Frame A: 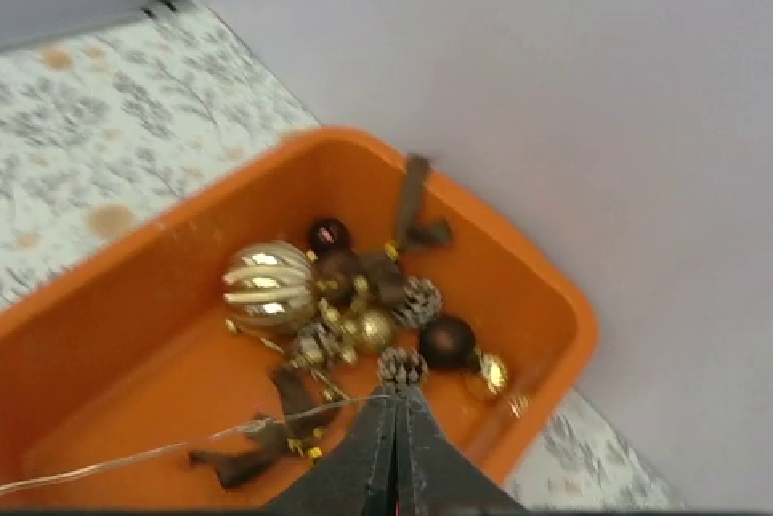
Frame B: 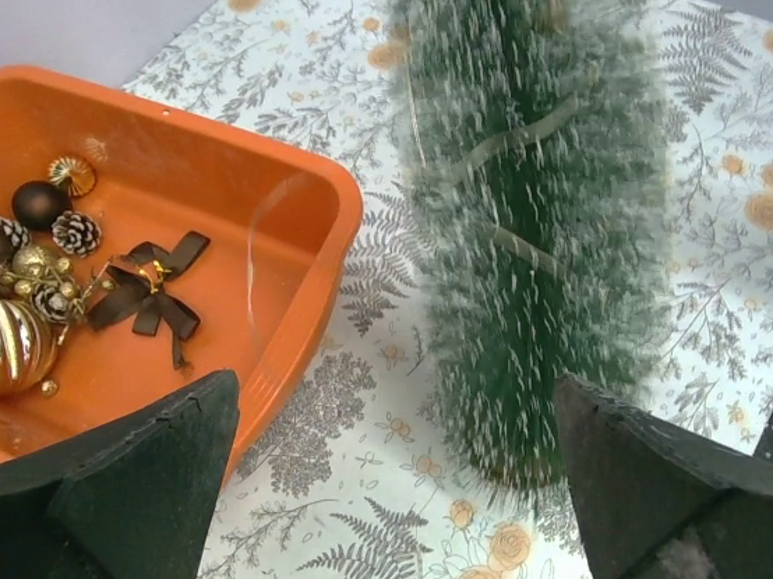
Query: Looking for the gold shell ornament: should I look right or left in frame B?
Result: left
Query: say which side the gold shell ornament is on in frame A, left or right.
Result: left
